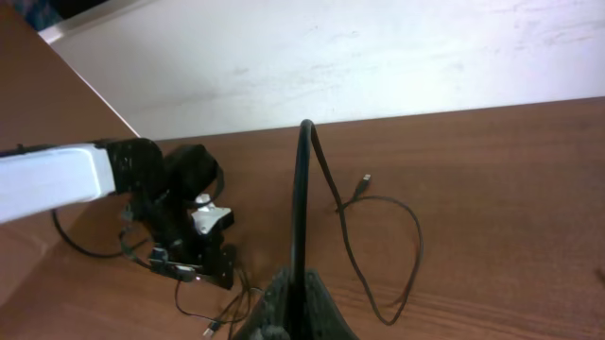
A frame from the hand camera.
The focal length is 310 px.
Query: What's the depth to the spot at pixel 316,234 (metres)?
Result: 0.54 metres
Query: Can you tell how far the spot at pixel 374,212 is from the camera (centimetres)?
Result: 53 centimetres
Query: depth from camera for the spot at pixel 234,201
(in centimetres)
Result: 68 centimetres
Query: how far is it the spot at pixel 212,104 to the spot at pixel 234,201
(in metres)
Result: 0.30 metres
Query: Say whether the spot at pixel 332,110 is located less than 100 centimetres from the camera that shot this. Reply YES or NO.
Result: YES
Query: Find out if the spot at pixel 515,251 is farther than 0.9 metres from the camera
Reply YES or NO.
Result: NO
